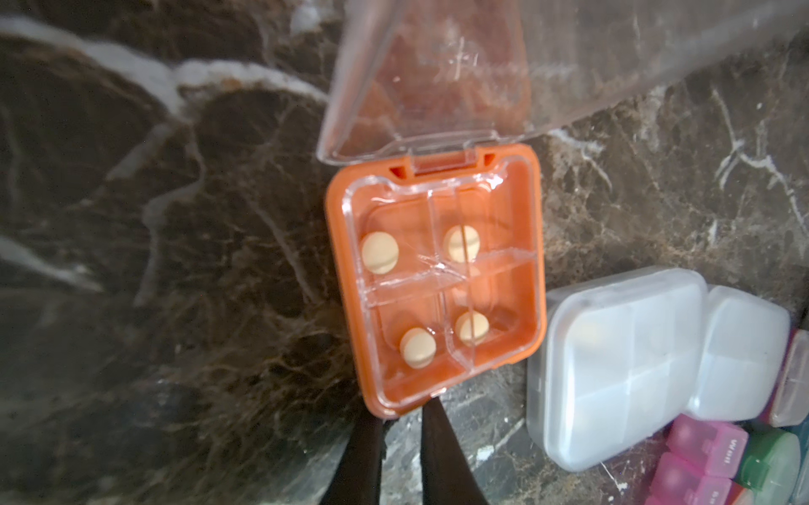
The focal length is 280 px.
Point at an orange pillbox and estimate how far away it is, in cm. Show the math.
Location: (433, 280)
Edges: (426, 157), (468, 378)
Apparent size = √((468 - 426)² + (378 - 157)²) = 225 px
Real size ≈ 6.4 cm
Depth = focal length · real size / apparent size = 280 · 6.4 / 225 = 8.0 cm
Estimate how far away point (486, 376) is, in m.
0.117
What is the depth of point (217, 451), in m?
0.081
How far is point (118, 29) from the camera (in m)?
0.061
